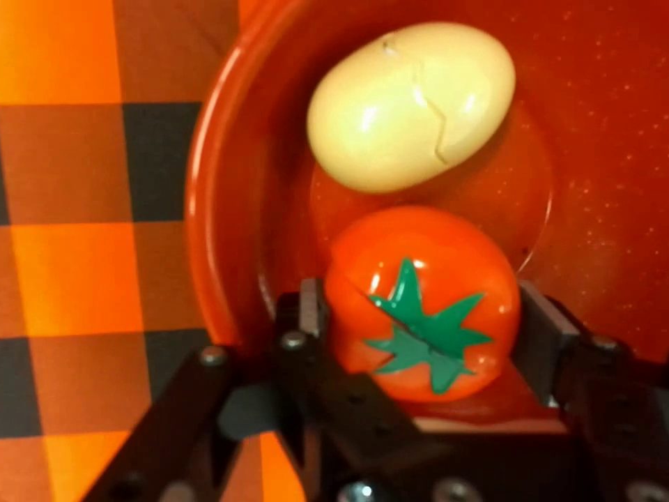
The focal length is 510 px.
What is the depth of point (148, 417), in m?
0.097
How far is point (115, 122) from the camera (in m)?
0.182
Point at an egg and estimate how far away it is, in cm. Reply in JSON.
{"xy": [410, 107], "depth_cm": 14.0}
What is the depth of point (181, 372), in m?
0.111
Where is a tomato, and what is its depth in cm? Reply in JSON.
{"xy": [427, 243], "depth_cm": 14.3}
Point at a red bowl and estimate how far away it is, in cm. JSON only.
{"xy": [644, 173], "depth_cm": 16.1}
